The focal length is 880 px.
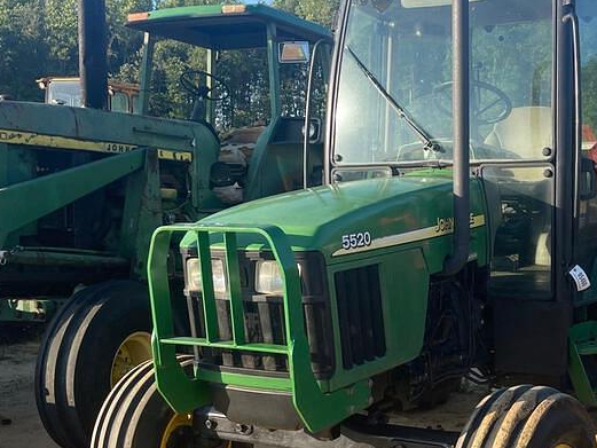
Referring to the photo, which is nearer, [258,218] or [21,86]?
[258,218]

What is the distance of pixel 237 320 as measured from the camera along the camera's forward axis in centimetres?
311

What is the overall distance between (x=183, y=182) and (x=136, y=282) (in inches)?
53.9

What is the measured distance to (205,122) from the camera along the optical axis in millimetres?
6910

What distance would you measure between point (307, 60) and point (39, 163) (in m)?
1.77

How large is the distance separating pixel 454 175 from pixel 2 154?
3026mm

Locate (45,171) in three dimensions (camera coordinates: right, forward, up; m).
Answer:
(-1.55, 5.68, 0.32)

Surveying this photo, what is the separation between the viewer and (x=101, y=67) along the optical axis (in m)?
6.43

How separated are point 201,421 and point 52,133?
8.49 ft

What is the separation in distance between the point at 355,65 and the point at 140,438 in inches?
80.9

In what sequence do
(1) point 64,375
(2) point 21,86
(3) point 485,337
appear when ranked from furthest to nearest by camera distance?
(2) point 21,86
(1) point 64,375
(3) point 485,337

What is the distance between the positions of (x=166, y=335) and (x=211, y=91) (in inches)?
162

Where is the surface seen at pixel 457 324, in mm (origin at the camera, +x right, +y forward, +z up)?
(683, 3714, -433)

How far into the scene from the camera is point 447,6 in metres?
4.18

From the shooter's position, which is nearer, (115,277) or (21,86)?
(115,277)

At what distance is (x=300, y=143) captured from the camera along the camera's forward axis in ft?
22.4

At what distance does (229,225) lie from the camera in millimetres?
3140

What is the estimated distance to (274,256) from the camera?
3004 millimetres

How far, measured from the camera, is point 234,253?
3107 millimetres

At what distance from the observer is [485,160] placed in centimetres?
401

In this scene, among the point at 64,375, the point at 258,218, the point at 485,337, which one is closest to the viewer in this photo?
the point at 258,218

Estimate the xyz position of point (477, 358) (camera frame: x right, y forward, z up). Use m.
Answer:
(0.80, 3.84, -0.60)
